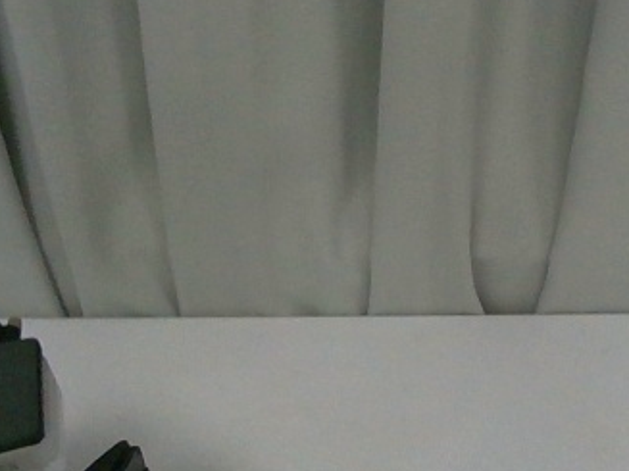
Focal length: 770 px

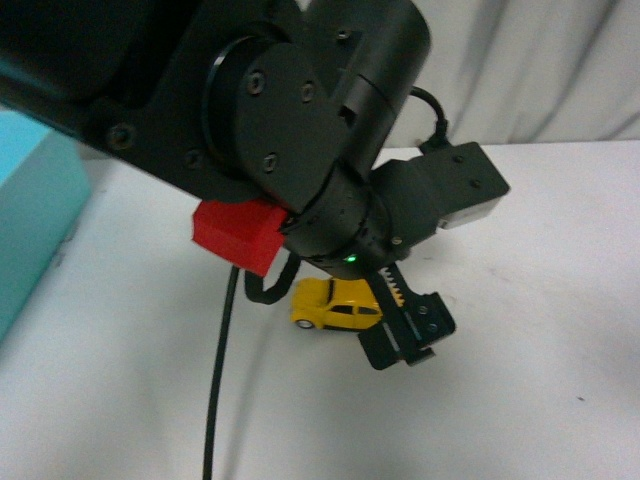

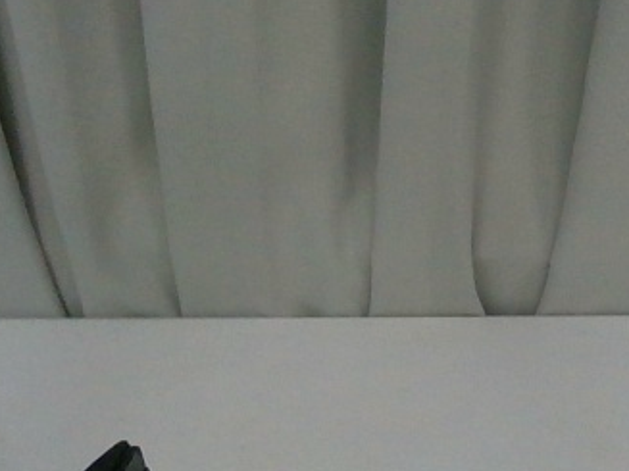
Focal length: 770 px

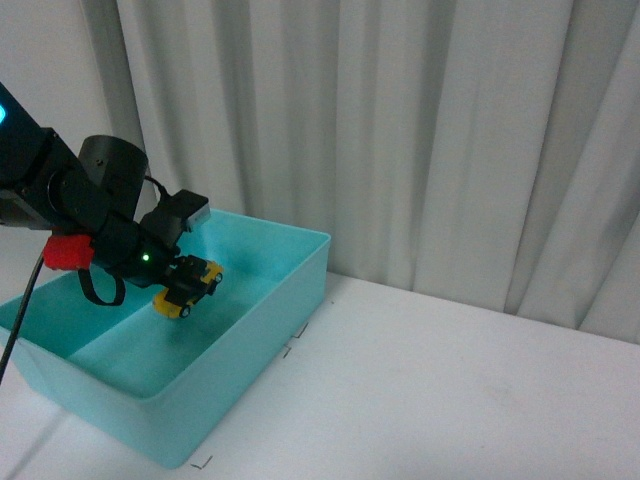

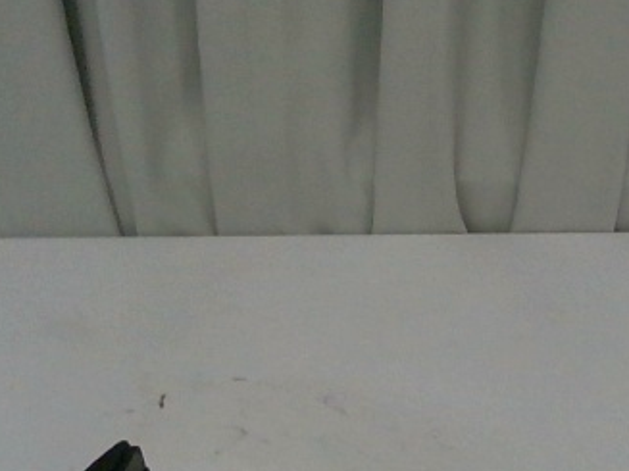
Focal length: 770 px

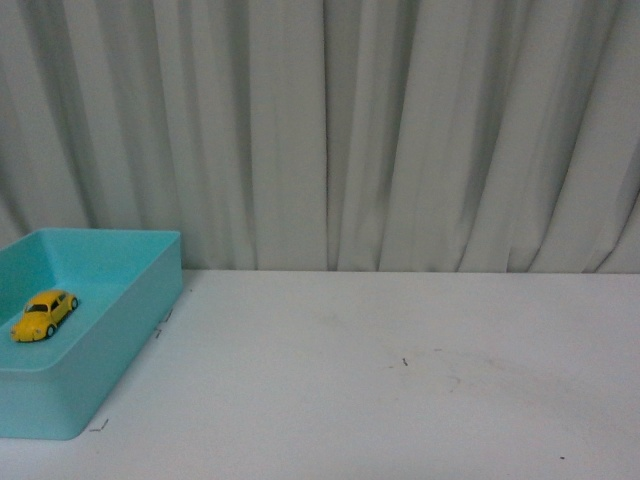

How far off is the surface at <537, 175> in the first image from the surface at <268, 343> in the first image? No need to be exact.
224 mm

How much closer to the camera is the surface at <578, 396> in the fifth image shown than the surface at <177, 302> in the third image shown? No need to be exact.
89 mm

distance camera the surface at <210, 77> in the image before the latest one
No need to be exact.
600 mm

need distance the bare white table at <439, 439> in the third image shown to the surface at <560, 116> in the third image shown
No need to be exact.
217 mm

